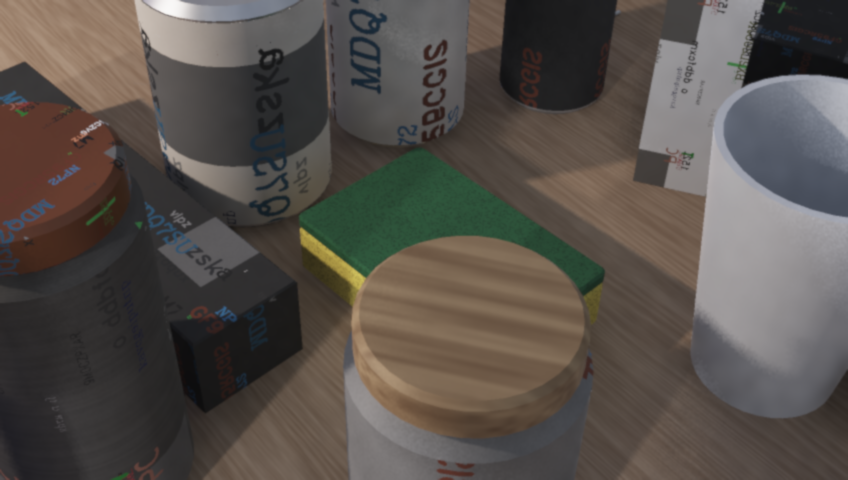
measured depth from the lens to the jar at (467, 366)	0.283 m
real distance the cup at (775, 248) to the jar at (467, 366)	0.121 m
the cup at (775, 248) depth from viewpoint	0.345 m
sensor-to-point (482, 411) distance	0.275 m
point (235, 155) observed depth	0.446 m
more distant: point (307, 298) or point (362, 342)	point (307, 298)
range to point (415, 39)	0.475 m
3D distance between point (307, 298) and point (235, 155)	0.065 m
